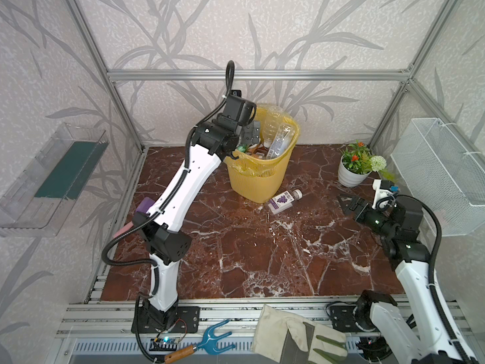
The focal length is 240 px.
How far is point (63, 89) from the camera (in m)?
0.764
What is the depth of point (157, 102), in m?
1.070
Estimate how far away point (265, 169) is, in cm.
81.9
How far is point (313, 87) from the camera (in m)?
1.032
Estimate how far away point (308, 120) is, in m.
1.162
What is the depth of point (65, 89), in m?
0.771
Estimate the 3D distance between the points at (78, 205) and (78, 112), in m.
0.321
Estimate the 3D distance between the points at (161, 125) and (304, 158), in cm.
70.5
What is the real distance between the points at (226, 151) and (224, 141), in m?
0.024
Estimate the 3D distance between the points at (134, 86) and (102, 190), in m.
0.444
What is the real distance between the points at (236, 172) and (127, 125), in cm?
60.4
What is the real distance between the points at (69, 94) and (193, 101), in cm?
44.5
